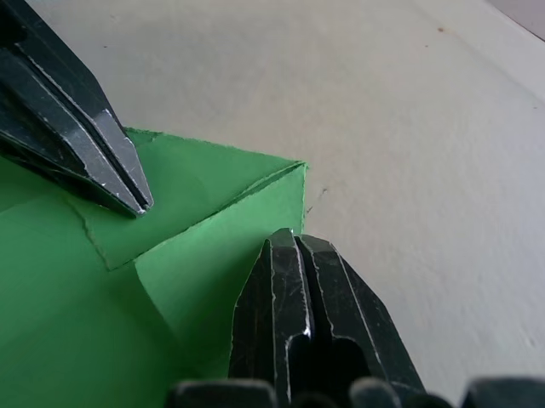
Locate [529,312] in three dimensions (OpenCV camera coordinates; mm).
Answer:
(85, 37, 108)

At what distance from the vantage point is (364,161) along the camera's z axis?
131 mm

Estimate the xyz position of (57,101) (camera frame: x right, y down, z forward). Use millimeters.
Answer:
(-58, -27, 88)

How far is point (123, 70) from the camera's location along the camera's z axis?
0.445ft

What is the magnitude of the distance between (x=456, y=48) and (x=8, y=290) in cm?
22.4

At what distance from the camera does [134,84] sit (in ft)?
0.435

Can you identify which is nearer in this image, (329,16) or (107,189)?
(107,189)

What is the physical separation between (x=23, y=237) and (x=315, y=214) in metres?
0.089

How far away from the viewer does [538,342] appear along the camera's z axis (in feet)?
0.337

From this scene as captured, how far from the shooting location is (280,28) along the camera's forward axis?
16.6cm

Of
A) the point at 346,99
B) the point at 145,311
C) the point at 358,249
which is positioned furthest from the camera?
the point at 346,99

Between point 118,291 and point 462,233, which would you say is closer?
point 118,291

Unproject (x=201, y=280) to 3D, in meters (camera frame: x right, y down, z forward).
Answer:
(-0.019, 0.022, 0.091)

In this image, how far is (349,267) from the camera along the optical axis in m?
0.075

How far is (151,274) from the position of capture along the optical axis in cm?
9.0

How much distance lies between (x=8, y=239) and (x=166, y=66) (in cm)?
8.9

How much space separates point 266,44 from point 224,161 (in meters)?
0.077

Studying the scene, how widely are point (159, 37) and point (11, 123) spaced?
0.086 metres

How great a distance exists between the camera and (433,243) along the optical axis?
0.116 m

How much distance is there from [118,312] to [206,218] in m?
0.035

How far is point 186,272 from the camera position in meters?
0.091

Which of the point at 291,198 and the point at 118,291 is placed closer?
the point at 118,291

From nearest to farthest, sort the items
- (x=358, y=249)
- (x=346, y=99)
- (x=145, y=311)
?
(x=145, y=311)
(x=358, y=249)
(x=346, y=99)
